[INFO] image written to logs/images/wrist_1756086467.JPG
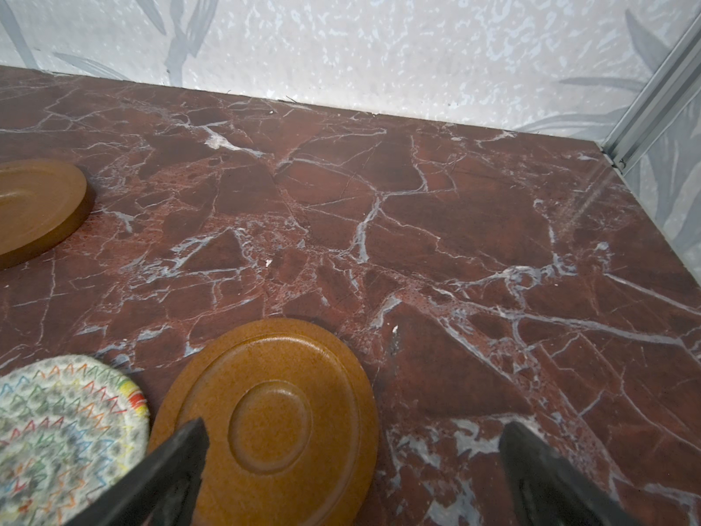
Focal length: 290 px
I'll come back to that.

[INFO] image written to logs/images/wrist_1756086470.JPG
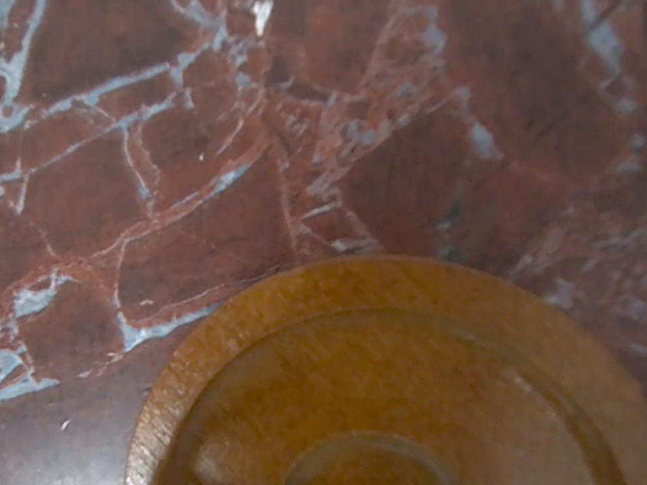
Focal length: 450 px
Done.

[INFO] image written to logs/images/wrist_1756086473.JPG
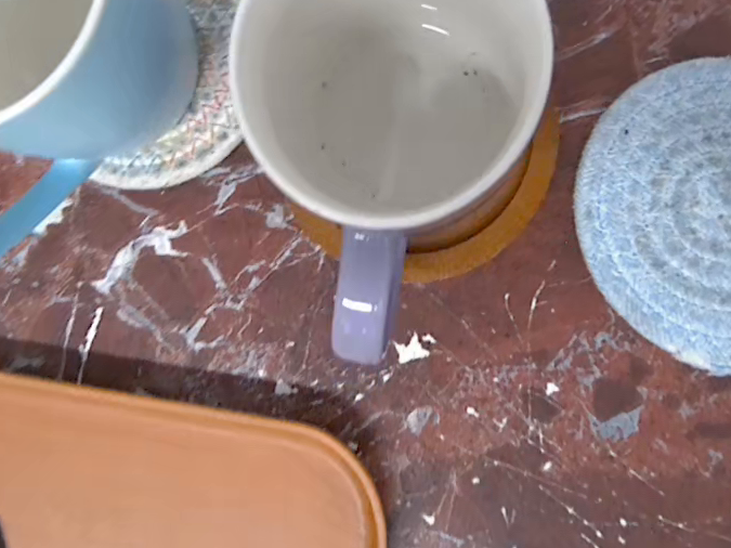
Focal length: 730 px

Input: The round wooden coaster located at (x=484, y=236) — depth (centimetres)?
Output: 26.7cm from the camera.
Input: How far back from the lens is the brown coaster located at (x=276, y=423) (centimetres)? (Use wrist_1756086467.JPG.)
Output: Estimated at 15.2cm.
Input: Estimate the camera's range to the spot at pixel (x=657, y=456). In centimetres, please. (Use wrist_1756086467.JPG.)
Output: Depth: 16.1cm.
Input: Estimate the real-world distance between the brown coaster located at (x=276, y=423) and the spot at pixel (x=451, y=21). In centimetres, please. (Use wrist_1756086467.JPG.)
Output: Best guess: 41.1cm.
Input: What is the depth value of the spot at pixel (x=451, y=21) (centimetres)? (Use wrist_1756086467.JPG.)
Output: I'd say 33.8cm.
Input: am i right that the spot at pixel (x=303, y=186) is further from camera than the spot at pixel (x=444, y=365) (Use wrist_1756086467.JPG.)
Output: Yes
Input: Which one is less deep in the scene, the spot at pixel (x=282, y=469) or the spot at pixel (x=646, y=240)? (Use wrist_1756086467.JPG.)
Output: The spot at pixel (x=282, y=469) is nearer.
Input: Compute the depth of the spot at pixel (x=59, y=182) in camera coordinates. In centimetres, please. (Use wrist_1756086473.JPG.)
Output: Close to 26.0cm.
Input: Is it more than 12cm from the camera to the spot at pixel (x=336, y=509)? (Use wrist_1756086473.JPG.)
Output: Yes
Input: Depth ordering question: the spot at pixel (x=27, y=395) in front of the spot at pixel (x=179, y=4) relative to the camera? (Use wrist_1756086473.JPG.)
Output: No
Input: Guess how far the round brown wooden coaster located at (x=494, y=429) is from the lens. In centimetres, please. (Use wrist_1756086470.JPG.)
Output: The depth is 9.5cm.
